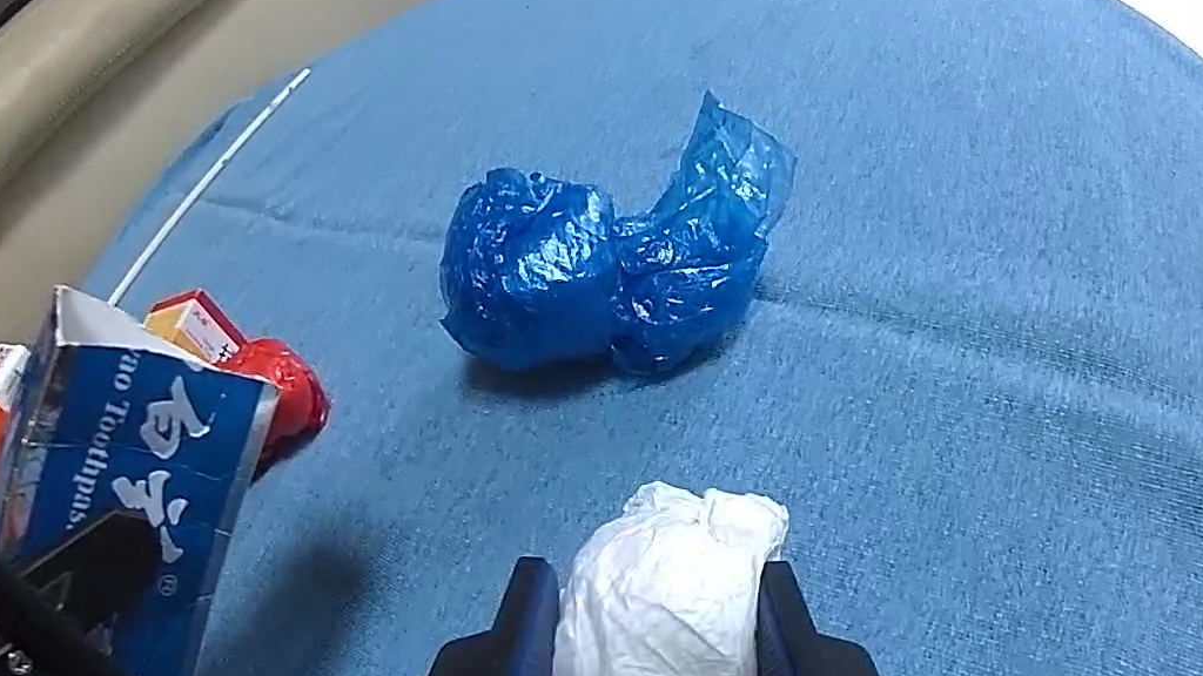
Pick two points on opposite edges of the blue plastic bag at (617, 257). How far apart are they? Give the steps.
True size ≈ 12.0 cm
Edges: (443, 319), (787, 197)
Size in the image = √((787 - 443)² + (319 - 197)²) = 365 px
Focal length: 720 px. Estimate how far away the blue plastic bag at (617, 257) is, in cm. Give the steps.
Depth = focal length × true size / size in the image = 720 × 12.0 / 365 = 23.7 cm
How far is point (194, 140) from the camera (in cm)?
60.0
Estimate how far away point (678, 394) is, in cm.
23.9
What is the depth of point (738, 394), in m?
0.232
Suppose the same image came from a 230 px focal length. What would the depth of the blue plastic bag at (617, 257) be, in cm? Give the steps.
Depth = focal length × true size / size in the image = 230 × 12.0 / 365 = 7.6 cm
